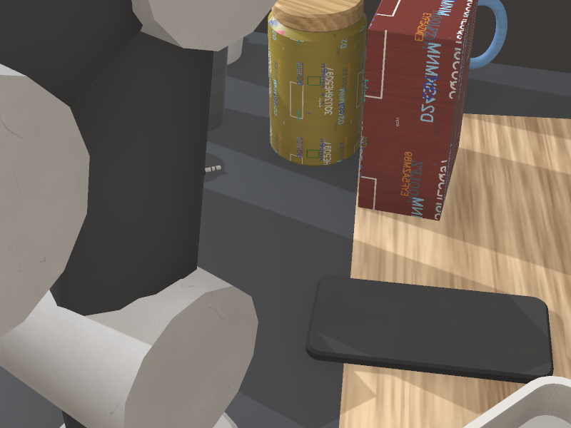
Any idea how far the phone located at x=430, y=329 is from the jar located at x=316, y=79? In mm, please. Roughly is fine. Write numbers in words.
Two hundred twenty-one millimetres.

How distant is the box located at x=414, y=103 from point x=463, y=347? In mm, please. Roughly is fine. Write numbers in words.
One hundred seventy-six millimetres.

From the camera's viewpoint, is the phone located at x=430, y=329 closer in than the jar located at x=316, y=79?
Yes.

Which of point x=533, y=307 or point x=205, y=427 is the shorter distance from the camera?
Point x=205, y=427.

Estimate how far point x=132, y=415 lies from point x=267, y=252 in the physical scene. In mm, please. Roughly is fine. Write numbers in words.
Three hundred fifteen millimetres.

For this image, determine the depth of the box located at x=414, y=103. In mm, please. Roughly is fine. Write numbers in words.
Six hundred fifty-eight millimetres.

